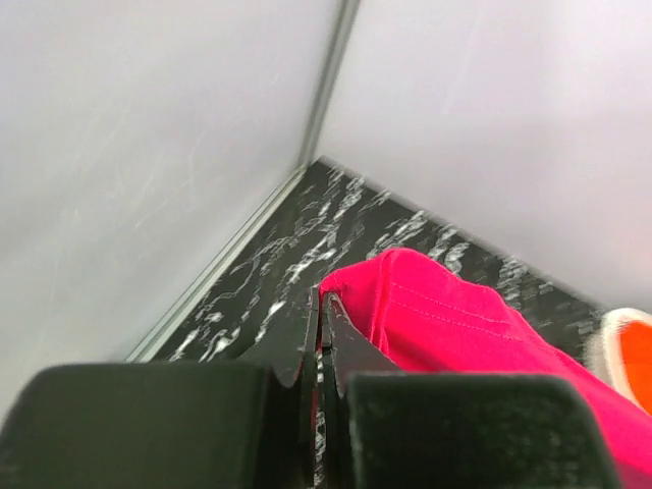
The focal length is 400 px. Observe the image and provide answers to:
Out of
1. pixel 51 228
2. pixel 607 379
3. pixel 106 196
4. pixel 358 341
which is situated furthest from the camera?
pixel 607 379

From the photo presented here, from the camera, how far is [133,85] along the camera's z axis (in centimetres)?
34.7

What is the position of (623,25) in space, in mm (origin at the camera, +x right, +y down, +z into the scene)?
(413, -310, 548)

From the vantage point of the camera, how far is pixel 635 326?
2.555ft

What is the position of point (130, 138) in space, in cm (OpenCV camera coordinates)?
(-18.8, -10.5, 37.7)

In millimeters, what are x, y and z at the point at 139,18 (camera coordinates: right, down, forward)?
(-152, -185, 316)

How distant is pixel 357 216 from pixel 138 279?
1.556 ft

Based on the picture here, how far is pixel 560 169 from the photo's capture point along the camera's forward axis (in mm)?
719

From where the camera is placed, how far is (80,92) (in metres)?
0.30

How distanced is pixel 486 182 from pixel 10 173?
2.496ft

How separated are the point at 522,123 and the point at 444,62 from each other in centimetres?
17.4

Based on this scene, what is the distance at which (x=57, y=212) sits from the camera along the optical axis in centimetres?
34.2

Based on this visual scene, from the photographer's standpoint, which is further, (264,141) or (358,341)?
(264,141)

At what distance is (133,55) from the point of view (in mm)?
331

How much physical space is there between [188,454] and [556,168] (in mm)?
828

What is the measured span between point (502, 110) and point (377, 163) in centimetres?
28.0

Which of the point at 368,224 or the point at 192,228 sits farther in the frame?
the point at 368,224

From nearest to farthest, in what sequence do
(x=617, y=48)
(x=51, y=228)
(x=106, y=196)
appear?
(x=51, y=228)
(x=106, y=196)
(x=617, y=48)

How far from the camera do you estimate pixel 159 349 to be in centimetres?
58.9

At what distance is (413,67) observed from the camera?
0.71 meters

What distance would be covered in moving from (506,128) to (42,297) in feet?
2.40

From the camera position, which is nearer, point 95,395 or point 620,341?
point 95,395

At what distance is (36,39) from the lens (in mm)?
254
